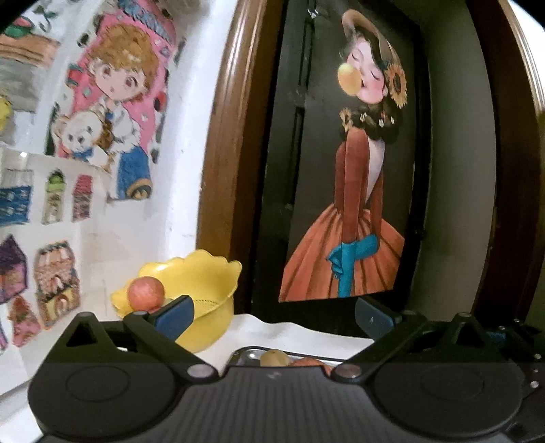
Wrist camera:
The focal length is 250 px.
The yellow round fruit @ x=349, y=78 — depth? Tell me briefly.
Somewhere near 0.775 m.
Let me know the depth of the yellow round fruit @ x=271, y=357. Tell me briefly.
It's 0.275 m away.
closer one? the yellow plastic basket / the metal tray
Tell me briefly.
The metal tray sits closer.
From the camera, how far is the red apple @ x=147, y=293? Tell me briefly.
That's 0.356 m.
